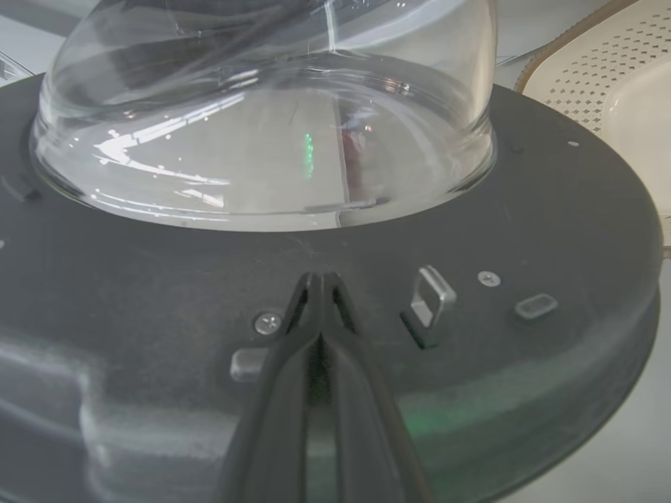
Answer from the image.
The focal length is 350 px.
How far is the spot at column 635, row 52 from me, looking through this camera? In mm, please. 341 mm
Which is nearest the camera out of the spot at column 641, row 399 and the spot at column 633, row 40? the spot at column 633, row 40
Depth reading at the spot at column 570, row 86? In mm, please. 368 mm
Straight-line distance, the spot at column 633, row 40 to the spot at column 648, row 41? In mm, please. 15 mm
